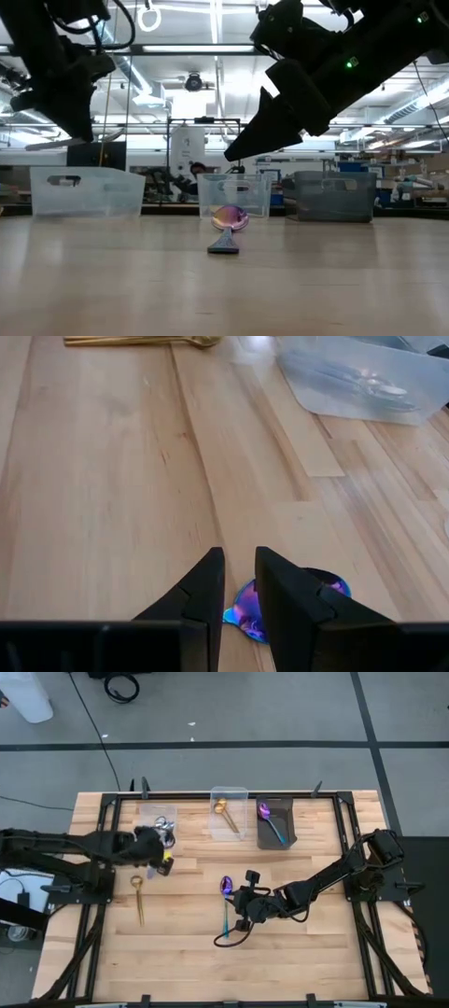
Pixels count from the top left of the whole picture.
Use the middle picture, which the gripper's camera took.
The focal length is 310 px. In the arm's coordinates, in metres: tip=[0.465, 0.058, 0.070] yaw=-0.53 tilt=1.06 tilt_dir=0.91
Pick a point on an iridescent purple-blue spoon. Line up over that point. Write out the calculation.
Iridescent purple-blue spoon: at (247, 609)
Going straight down, the gripper lands at: (202, 625)
Gap right in the picture ≈ 0.025 m
Gap up in the picture ≈ 0.009 m
Picture right, in the arm's axes = (cos(yaw), sin(yaw)) = (cos(-0.53), sin(-0.53)) = (0.863, -0.506)
Picture up, in the arm's axes = (-sin(yaw), cos(yaw)) = (0.506, 0.863)
Move = gap right × picture right + gap up × picture up = 0.025 × (0.863, -0.506) + 0.009 × (0.506, 0.863) = (0.026, -0.005) m
Goal = tip + move = (0.465, 0.058) + (0.026, -0.005) = (0.491, 0.053) m
Distance to move = √(0.026² + (-0.005)²) = 0.026 m
Lined up to begin with (within 0.02 m)? 0.026 ≥ 0.02, so no
